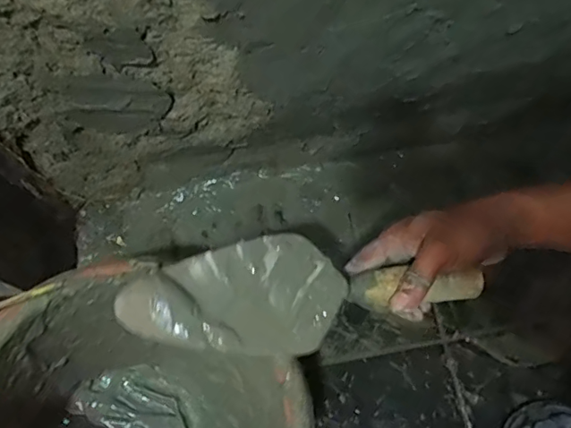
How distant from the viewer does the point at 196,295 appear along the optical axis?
38.3cm

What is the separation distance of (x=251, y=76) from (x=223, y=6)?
0.105 m

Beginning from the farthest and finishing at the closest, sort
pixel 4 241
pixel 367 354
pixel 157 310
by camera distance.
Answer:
pixel 367 354
pixel 4 241
pixel 157 310

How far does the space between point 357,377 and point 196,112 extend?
362 millimetres

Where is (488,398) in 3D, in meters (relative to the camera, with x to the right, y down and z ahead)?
(0.240, 0.218, 0.618)

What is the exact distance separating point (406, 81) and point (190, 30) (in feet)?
0.802

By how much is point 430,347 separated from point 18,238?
486 millimetres

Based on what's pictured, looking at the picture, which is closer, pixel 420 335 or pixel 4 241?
pixel 4 241

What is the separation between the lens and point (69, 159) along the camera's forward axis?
606 millimetres

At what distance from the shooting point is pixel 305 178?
713 millimetres

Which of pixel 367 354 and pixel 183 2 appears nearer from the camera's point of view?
pixel 183 2

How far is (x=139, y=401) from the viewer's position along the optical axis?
1.976 feet

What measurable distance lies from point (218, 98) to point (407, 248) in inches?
9.61

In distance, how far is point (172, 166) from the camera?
2.221 ft

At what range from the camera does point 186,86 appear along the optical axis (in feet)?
1.682

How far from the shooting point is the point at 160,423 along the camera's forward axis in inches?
23.37

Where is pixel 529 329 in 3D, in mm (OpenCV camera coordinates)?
(302, 142, 646)

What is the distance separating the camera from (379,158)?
2.348 feet

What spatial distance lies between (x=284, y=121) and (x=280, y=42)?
0.138m

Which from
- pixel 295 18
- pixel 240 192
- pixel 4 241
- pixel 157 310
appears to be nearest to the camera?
pixel 157 310

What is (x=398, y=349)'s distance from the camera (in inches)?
25.26

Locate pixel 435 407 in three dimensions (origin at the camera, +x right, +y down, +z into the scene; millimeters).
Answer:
(176, 228, 615)

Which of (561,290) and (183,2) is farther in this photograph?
(561,290)
